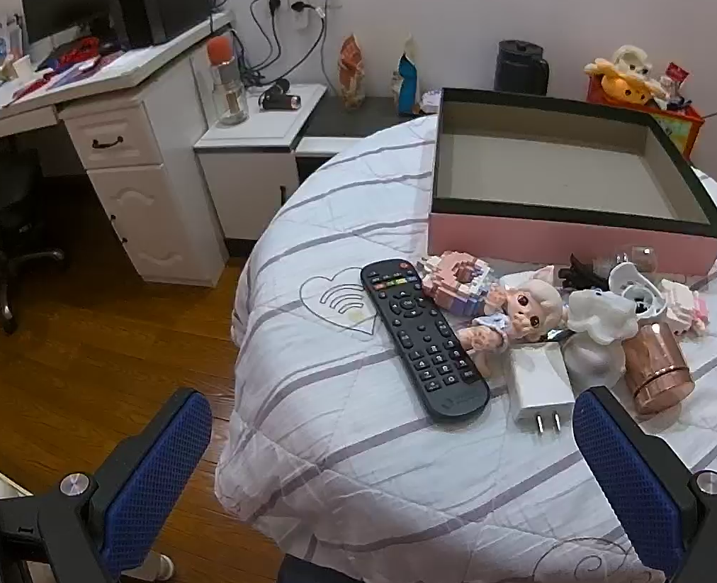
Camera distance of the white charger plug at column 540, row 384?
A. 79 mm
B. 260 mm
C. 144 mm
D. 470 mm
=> B.
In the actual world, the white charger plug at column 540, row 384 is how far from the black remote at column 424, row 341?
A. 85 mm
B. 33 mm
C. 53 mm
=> A.
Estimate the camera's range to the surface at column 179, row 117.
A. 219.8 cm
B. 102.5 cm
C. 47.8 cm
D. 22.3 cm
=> B.
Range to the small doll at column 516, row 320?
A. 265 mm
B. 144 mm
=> A.
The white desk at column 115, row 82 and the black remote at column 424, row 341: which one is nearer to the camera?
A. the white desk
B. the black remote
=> B.
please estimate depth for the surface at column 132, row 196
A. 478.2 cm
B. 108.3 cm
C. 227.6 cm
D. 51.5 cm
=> B.
